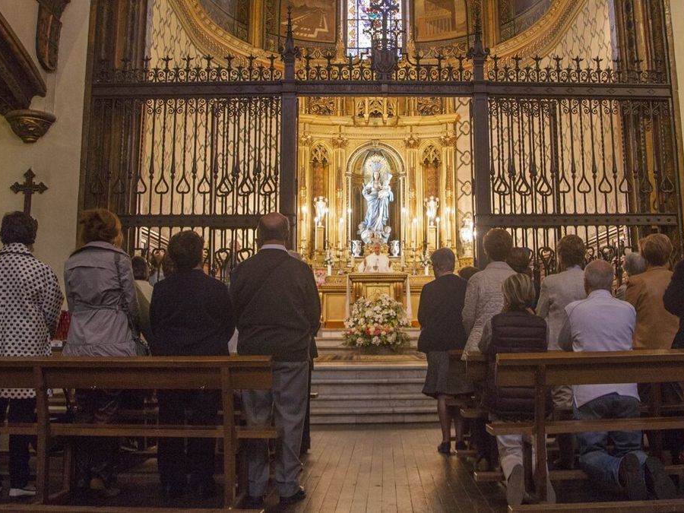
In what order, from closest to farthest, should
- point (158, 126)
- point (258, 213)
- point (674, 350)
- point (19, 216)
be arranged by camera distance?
point (674, 350), point (19, 216), point (258, 213), point (158, 126)

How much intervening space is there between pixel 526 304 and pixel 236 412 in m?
1.97

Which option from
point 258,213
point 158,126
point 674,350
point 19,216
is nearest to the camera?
point 674,350

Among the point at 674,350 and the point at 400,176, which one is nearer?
the point at 674,350

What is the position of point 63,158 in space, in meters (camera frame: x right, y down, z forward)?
(-3.00, -1.06, 6.94)

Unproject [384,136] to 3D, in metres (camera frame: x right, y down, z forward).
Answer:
(0.98, -2.77, 14.39)

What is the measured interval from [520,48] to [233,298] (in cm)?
1151

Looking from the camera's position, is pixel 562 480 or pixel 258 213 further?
pixel 258 213

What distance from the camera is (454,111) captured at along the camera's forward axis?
13889 millimetres

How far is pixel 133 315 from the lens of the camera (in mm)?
3535

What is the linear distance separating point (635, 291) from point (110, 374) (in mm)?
3082

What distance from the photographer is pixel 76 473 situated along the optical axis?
360cm

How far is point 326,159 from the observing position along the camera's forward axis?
14.3 metres

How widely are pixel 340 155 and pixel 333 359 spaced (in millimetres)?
7497

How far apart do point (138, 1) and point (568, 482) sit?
7264 millimetres

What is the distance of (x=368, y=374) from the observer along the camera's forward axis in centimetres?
639

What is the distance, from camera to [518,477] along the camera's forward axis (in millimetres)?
2833

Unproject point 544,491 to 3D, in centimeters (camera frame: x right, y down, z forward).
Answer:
(95, 110, 288)

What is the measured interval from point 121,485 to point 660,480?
2927mm

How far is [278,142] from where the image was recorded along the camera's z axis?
7.29 metres

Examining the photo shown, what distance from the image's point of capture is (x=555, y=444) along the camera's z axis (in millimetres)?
4324

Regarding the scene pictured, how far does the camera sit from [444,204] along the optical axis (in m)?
13.6

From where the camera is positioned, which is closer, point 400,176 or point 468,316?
point 468,316
